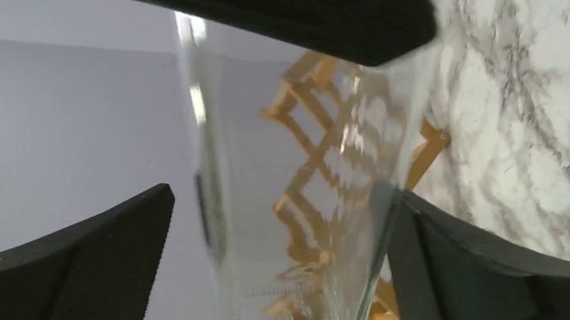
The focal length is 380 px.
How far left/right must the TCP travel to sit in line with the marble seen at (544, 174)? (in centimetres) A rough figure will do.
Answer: 25 cm right or so.
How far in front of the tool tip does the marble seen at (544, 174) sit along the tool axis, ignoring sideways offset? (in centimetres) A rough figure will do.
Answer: It's 13 cm.
